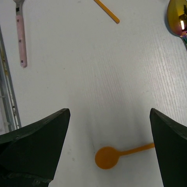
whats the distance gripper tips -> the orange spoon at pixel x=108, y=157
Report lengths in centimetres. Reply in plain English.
The distance from the fingertips to the orange spoon at pixel x=108, y=157 is 17.4 centimetres.
